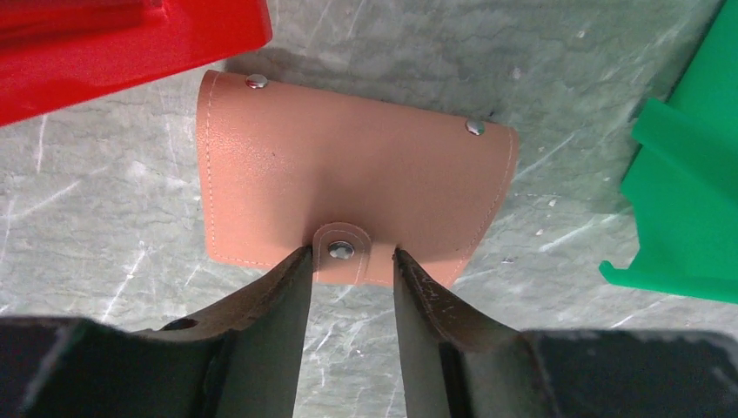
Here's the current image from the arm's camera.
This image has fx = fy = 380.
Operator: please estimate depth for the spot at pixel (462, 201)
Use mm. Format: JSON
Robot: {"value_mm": 137}
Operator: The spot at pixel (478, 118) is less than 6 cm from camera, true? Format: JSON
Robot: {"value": false}
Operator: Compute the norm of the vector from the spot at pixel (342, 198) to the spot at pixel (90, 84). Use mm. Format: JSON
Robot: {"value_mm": 81}
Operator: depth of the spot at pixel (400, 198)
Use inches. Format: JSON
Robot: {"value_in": 5.4}
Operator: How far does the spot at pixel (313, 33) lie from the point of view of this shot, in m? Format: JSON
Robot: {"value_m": 0.122}
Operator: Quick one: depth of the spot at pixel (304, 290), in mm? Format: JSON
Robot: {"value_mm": 127}
